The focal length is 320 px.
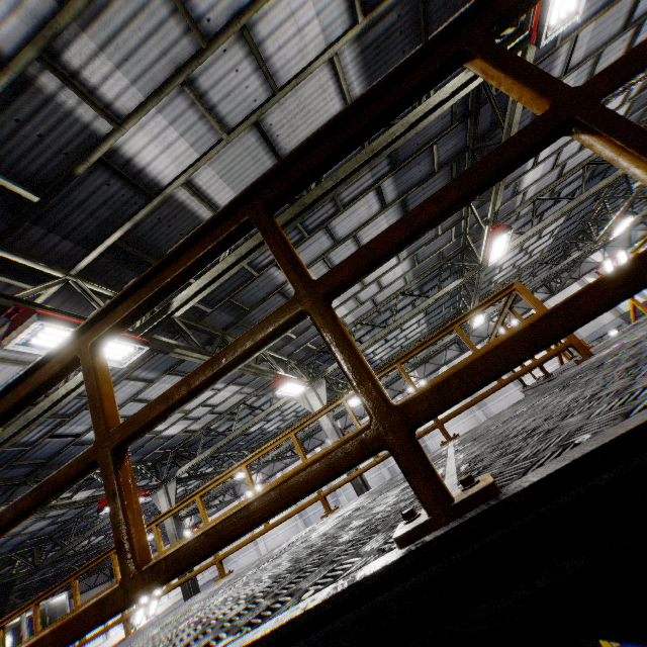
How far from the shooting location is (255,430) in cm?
1783

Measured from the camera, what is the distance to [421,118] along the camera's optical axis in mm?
4695

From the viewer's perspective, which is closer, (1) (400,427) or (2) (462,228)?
(1) (400,427)

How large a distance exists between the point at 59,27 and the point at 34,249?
288cm

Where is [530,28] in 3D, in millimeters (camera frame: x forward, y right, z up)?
(4379, 2798, 3989)

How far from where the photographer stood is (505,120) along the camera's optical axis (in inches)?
233

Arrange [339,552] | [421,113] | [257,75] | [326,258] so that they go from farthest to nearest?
[326,258] > [421,113] > [257,75] > [339,552]

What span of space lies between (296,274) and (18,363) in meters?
7.56

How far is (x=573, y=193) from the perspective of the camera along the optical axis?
12.9 metres

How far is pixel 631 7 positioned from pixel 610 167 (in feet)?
25.1

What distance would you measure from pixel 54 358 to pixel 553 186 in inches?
558

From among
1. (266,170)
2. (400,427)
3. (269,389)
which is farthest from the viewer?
(269,389)

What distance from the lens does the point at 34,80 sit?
336cm

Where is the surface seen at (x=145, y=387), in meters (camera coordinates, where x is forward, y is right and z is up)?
(8.94, -4.93, -1.77)

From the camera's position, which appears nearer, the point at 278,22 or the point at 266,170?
the point at 278,22

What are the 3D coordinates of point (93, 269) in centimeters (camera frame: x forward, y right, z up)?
(539, -383, 90)

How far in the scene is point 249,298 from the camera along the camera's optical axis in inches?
319

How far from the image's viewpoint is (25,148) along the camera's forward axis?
3.75 metres

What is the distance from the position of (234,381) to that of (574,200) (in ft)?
42.9

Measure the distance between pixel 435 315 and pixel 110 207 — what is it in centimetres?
1529

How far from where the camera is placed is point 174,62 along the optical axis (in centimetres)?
379

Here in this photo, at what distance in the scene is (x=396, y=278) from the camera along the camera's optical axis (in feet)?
37.0

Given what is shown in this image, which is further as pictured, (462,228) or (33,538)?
(33,538)
